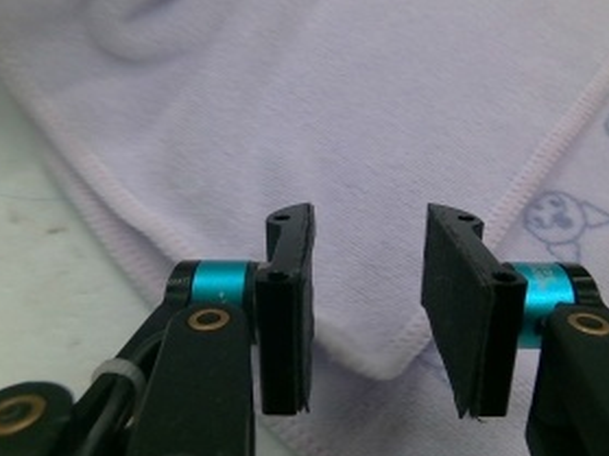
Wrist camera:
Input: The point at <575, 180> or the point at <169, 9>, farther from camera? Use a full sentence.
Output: Of the point at <575, 180> and the point at <169, 9>, the one sitting further away is the point at <169, 9>.
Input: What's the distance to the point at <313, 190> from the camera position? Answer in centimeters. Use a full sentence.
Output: The camera is separated from the point at <313, 190> by 14.2 centimetres.
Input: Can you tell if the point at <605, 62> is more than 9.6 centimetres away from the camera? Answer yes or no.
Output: Yes.
